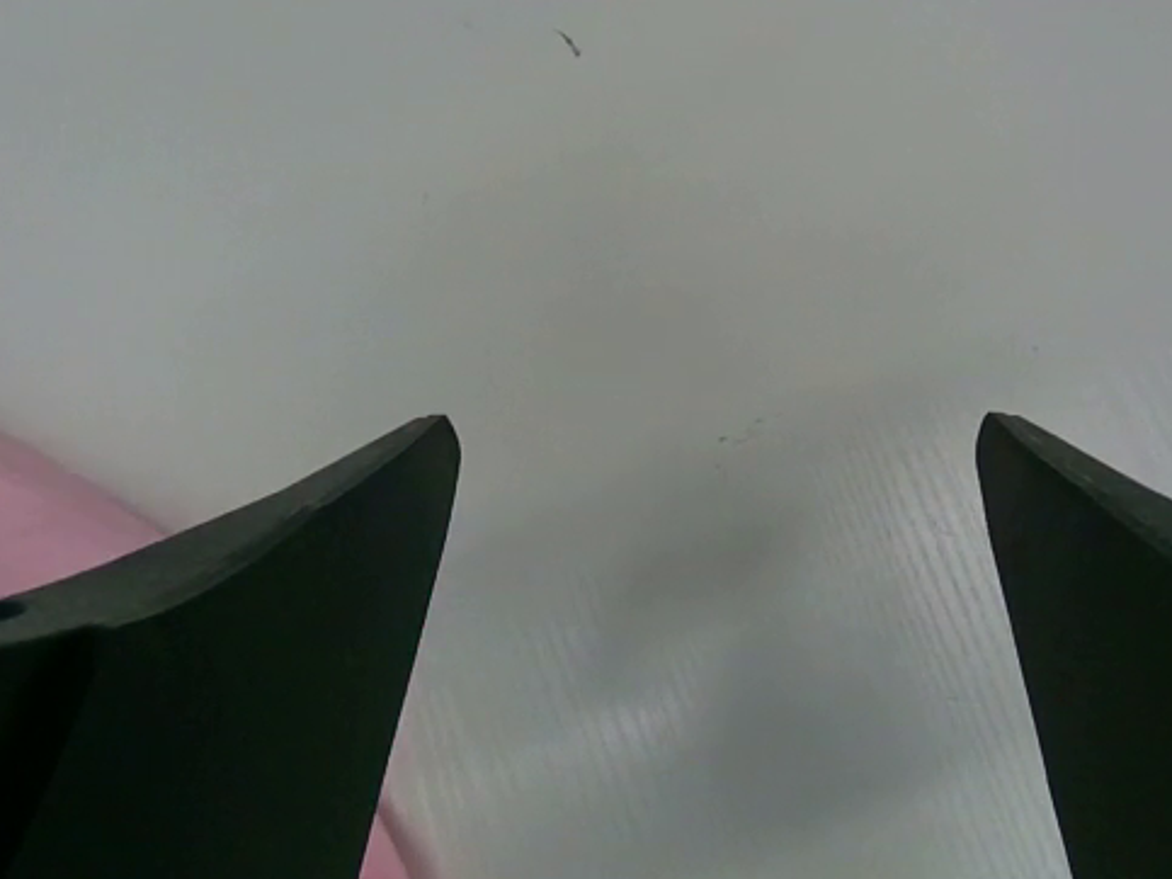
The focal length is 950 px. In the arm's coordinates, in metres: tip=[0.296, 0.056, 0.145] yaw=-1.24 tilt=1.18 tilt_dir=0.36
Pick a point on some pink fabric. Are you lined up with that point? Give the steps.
Pink fabric: pixel (25, 525)
Where the gripper would land if it went straight down: (747, 523)
Offset right in the image ~ -0.215 m
Offset up in the image ~ -0.001 m
Image right, in the arm's axes = (cos(yaw), sin(yaw)) = (cos(-1.24), sin(-1.24)) = (0.325, -0.946)
Image up, in the arm's axes = (-sin(yaw), cos(yaw)) = (0.946, 0.325)
Move = offset right * image right + offset up * image up = -0.215 * (0.325, -0.946) + (-0.001) * (0.946, 0.325) = (-0.071, 0.203) m
Target = tip + move = (0.296, 0.056) + (-0.071, 0.203) = (0.225, 0.259) m
Length of the move = sqrt((-0.071)**2 + 0.203**2) = 0.215 m
Lined up (within 0.02 m)? 0.215 >= 0.02, so no
